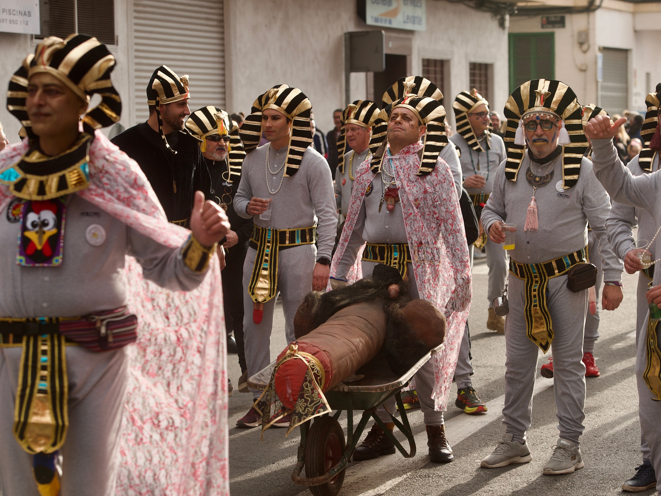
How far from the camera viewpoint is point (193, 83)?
15.4 meters

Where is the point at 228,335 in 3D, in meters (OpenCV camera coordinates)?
(-0.99, 0.85, 9.03)

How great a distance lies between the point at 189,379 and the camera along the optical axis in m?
3.81

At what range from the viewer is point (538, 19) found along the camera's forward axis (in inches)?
1152

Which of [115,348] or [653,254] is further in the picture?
[653,254]

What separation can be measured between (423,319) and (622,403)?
244 cm

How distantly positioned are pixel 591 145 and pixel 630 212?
433 millimetres

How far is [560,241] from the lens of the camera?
5.61 meters

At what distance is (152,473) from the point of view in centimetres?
371

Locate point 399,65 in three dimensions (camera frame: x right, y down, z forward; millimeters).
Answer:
(1533, -4030, 20557)

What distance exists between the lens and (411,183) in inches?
238

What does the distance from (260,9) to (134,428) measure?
1362 cm

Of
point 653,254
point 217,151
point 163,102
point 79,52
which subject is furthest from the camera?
point 217,151

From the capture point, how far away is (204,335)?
3830mm

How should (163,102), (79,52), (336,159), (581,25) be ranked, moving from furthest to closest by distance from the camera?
(581,25)
(336,159)
(163,102)
(79,52)

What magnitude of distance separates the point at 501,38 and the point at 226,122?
17.2m

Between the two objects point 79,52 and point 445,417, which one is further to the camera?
point 445,417

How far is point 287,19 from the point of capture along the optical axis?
17098 millimetres

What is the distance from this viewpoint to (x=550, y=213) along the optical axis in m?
5.64

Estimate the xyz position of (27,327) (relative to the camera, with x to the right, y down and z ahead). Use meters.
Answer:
(-1.10, 0.29, 3.38)

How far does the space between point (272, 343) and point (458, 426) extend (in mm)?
3130

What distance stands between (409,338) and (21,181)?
258 cm

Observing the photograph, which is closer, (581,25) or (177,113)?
(177,113)
